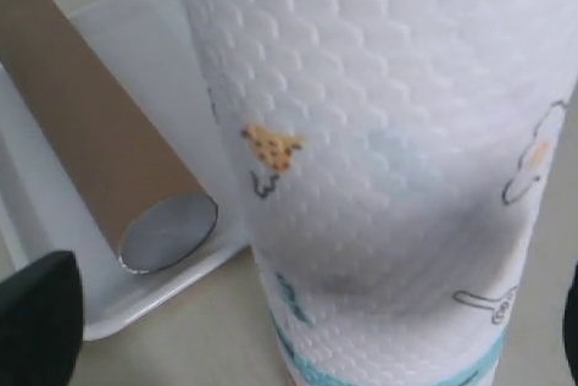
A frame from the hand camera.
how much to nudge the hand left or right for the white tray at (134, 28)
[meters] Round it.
For the white tray at (134, 28): 0.14 meters left.

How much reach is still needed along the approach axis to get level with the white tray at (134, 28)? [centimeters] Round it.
The white tray at (134, 28) is 35 centimeters ahead.

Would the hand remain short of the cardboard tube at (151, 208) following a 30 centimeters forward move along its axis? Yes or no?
no

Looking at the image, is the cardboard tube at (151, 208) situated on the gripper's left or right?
Left for the cardboard tube at (151, 208).

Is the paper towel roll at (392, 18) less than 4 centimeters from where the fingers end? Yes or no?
no

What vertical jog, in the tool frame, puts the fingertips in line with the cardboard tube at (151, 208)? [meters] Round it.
Move 0.05 meters down.

